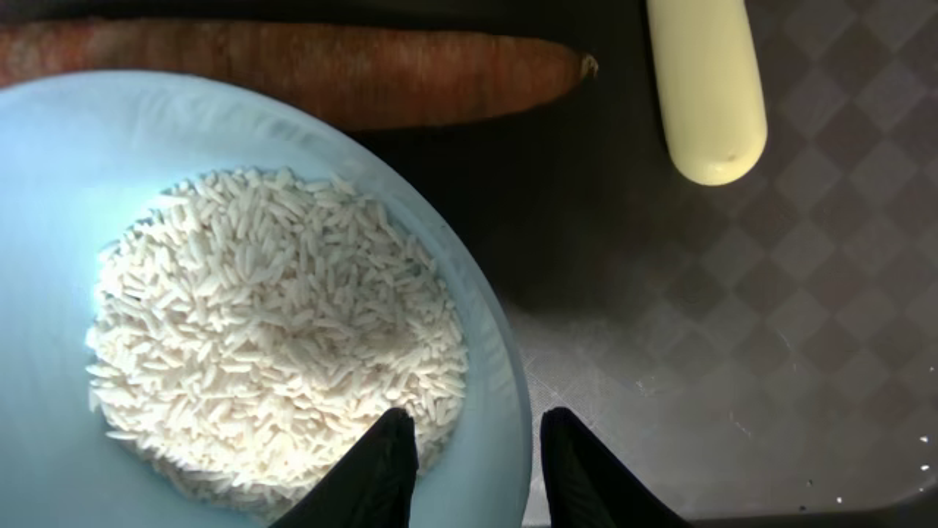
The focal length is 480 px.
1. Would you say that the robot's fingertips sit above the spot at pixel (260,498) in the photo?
yes
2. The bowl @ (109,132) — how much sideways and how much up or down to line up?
left 60 millimetres / up 57 millimetres
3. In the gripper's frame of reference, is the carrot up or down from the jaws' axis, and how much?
up 64 millimetres
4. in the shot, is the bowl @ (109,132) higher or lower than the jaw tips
higher
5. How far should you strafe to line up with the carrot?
left 19 millimetres
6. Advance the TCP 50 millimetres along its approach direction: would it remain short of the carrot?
no
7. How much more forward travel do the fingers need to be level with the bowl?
9 millimetres
